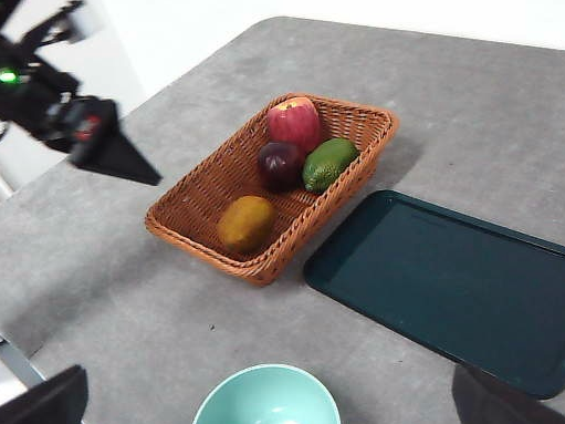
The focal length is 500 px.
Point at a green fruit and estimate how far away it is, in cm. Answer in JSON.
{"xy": [331, 158], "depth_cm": 57.6}
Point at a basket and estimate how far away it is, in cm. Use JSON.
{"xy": [186, 214], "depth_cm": 61.8}
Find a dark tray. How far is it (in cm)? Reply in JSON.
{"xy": [512, 304], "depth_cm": 46.1}
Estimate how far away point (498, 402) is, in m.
0.100
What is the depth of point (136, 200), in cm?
71.8
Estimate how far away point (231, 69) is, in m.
0.920
